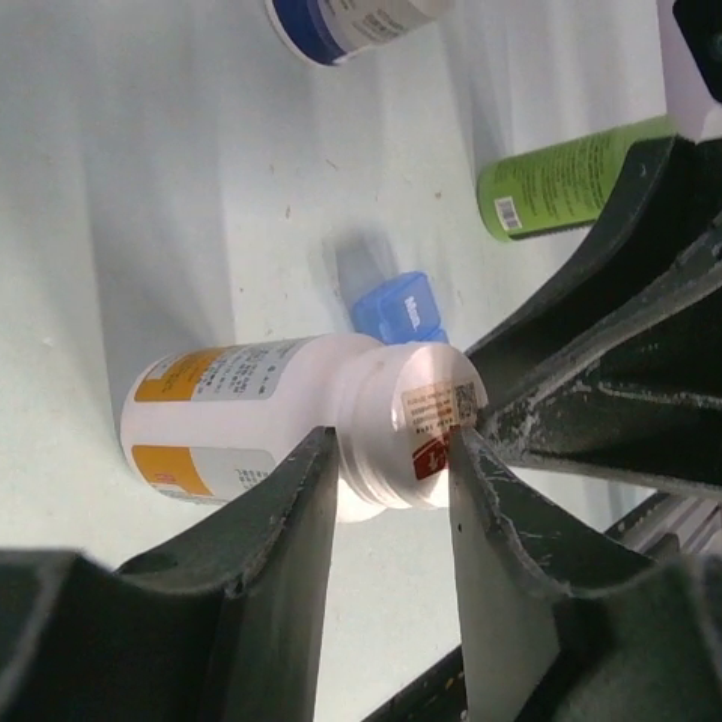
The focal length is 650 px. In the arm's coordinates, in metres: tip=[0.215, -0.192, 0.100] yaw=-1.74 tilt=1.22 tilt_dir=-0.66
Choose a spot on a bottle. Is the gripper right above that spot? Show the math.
Bottle: pixel (224, 405)
Where the gripper would land: (393, 444)
Offset right in the image ~ -0.013 m
Offset up in the image ~ 0.010 m
Image right, in the arm's axes = (cos(yaw), sin(yaw)) = (cos(-1.74), sin(-1.74)) = (-0.168, -0.986)
Image up, in the arm's axes = (-sin(yaw), cos(yaw)) = (0.986, -0.168)
Move = offset right * image right + offset up * image up = -0.013 * (-0.168, -0.986) + 0.010 * (0.986, -0.168) = (0.012, 0.011) m
Target = tip + move = (0.215, -0.192) + (0.012, 0.011) = (0.227, -0.181) m
Length of the move = sqrt(0.012**2 + 0.011**2) = 0.016 m
Lined up (within 0.02 m)? 0.016 < 0.02, so yes
